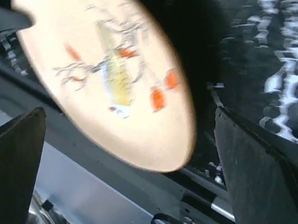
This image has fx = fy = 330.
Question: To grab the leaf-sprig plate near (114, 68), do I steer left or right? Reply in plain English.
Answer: Going by the photo, left.

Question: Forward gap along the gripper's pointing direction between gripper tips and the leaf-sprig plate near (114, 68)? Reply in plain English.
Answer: About 0.092m.

